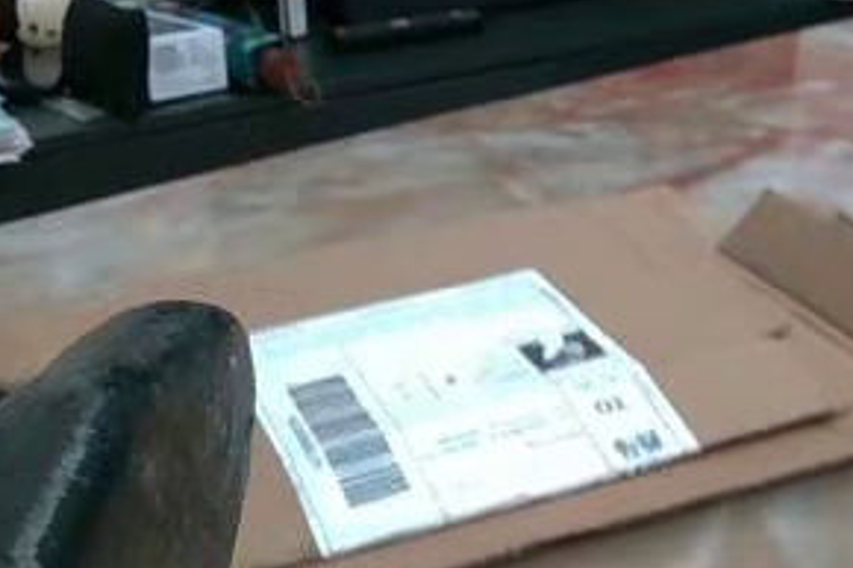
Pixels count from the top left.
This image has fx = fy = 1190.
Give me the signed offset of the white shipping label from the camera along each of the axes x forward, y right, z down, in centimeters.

30.9, -1.6, -0.1

